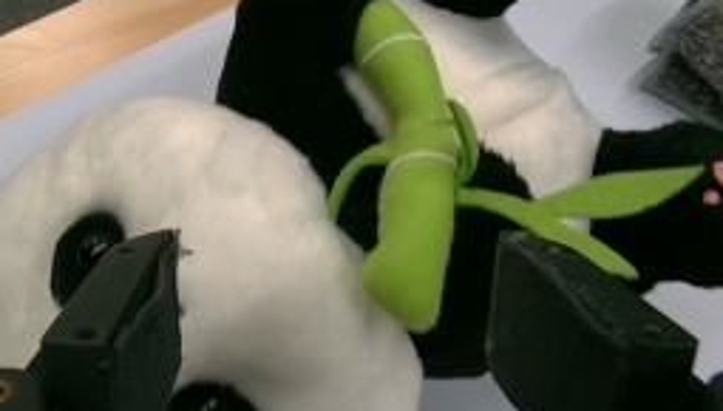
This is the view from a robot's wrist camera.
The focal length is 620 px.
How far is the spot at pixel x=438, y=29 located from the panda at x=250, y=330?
roughly 10.9 centimetres

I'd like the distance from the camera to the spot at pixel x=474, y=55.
roughly 19.2 centimetres

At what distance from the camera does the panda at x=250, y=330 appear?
roughly 14.3 centimetres

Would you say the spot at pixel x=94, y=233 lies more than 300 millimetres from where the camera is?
nope

